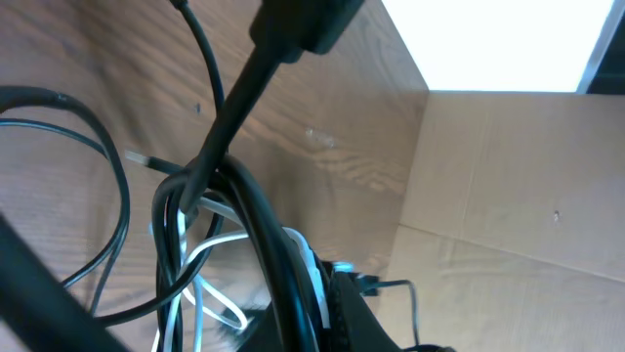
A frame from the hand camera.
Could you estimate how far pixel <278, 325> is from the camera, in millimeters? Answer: approx. 63 mm
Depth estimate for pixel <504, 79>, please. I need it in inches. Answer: approx. 31.9 in
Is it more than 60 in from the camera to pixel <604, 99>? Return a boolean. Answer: false
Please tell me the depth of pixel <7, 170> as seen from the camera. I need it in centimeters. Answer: approx. 21.3 cm
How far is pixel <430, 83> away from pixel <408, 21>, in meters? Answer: approx. 0.298 m
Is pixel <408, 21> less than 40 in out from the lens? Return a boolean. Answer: true
